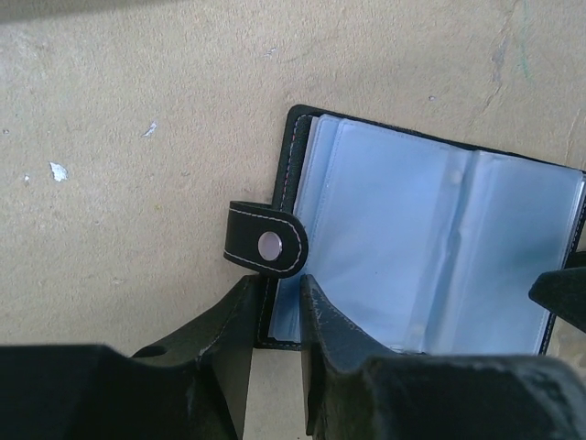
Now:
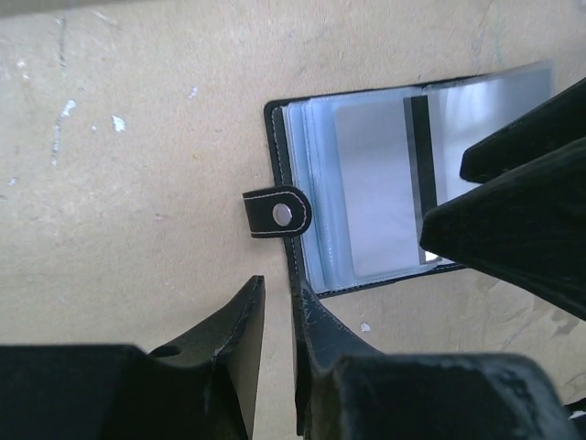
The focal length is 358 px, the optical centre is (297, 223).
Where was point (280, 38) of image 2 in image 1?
[258, 56]
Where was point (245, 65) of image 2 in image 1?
[216, 92]
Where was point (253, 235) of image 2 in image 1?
moved
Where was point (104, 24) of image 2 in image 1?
[30, 46]
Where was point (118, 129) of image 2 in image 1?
[58, 179]
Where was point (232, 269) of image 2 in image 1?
hidden
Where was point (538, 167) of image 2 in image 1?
moved
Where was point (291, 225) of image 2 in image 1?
moved
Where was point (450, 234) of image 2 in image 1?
moved
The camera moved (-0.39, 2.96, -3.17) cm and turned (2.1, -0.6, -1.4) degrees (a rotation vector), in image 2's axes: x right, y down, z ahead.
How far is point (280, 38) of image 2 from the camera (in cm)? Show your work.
Same point in image 1: (258, 56)
Lens distortion: small
Without the rotation = (258, 56) rotated by (-2.1, 0.6, 1.4) degrees = (266, 71)
Disparity in y = 71 - 38 = 33 px
Pixels from centre = 71 - 223 = -152 px
Depth = (focal length * move down - pixels from centre * move ahead) / disparity = (358 * 2.96 - (-152) * (-3.17)) / 33 = (1059.68 - 481.84) / 33 = 577.84 / 33 = 17.5 cm
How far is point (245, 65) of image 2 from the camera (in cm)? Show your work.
Same point in image 1: (216, 92)
Lens distortion: small
Without the rotation = (216, 92) rotated by (-2.1, 0.6, 1.4) degrees = (224, 105)
Disparity in y = 105 - 65 = 40 px
Pixels from centre = 105 - 223 = -118 px
Depth = (focal length * move down - pixels from centre * move ahead) / disparity = (358 * 2.96 - (-118) * (-3.17)) / 40 = (1059.68 - 374.06) / 40 = 685.62 / 40 = 17.1 cm
